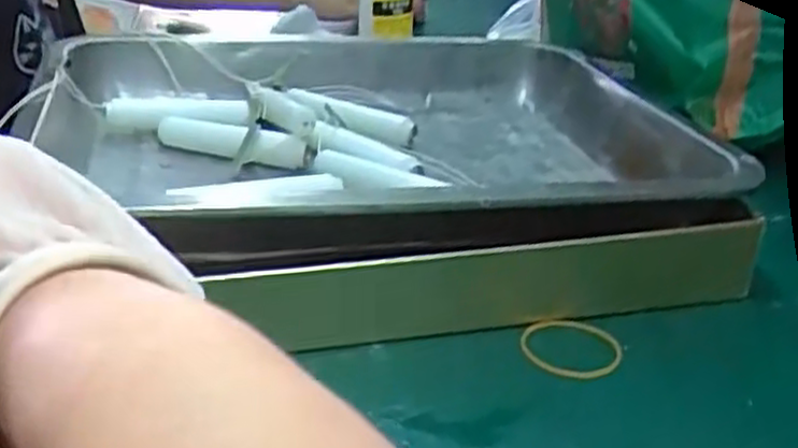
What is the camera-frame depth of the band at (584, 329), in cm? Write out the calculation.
Opposite edges: (519, 340), (622, 358)
Actual size across the view ≈ 4.6 cm
Size in pixels = sqrt((622 - 519)^2 + (358 - 340)^2) = 105 px
Focal length ≈ 820 px
Distance from the camera = focal length * actual size / size in pixels = 820 * 4.6 / 105 = 35.9 cm
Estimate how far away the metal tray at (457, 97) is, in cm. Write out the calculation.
Opposite edges: (39, 146), (731, 146)
Actual size across the view ≈ 41.0 cm
Size in pixels = 731 - 39 = 692 px
Distance from the camera = focal length * actual size / size in pixels = 820 * 41.0 / 692 = 48.6 cm
